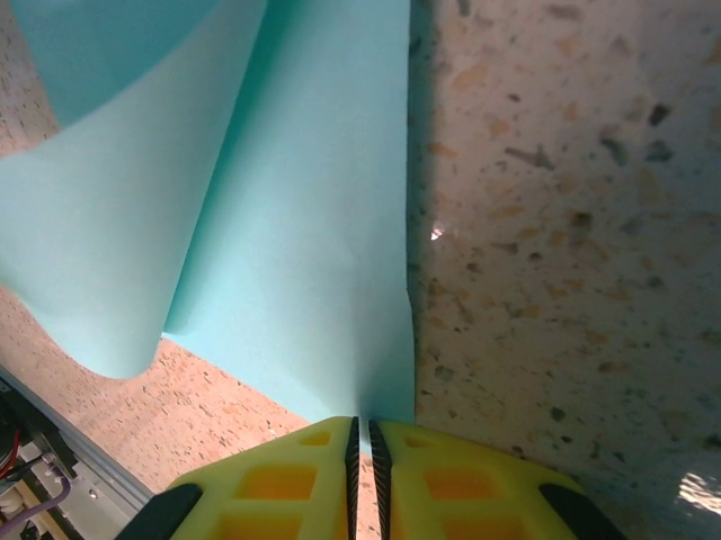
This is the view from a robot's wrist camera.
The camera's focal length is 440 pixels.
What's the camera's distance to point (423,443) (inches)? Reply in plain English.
About 3.0 inches.
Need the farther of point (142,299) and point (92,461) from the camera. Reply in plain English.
The farther one is point (92,461).
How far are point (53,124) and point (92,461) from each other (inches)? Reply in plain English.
I get 12.8 inches.
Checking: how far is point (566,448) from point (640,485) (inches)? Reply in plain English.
Approximately 0.4 inches.
